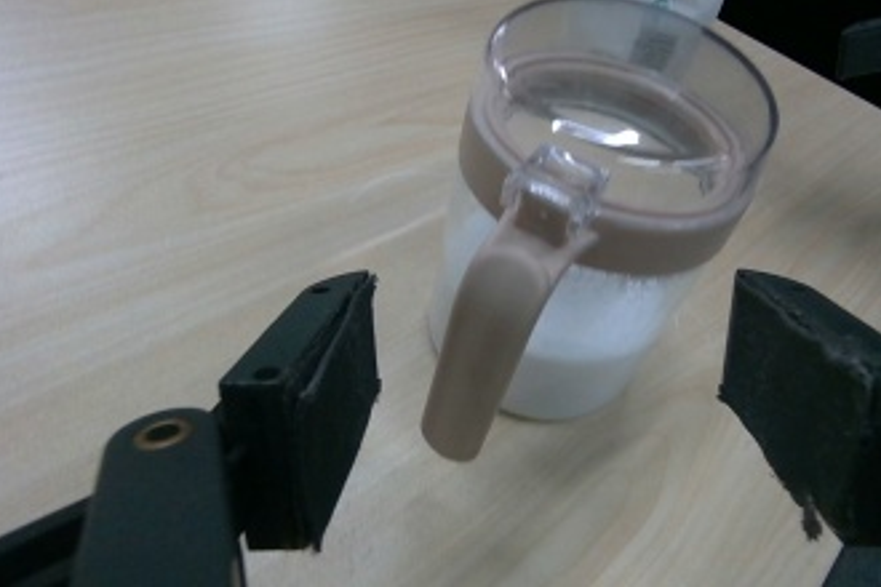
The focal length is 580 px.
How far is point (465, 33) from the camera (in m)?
0.389
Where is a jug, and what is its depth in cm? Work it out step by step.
Position in the image: (618, 126)
Opposite edges: (522, 414), (658, 9)
Size in the image = √((658 − 522)² + (414 − 9)²) = 427 px
True size ≈ 13.4 cm
Depth = focal length × true size ÷ size in the image = 580 × 13.4 ÷ 427 = 18.2 cm
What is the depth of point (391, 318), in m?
0.213
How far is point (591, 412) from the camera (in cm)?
20.2
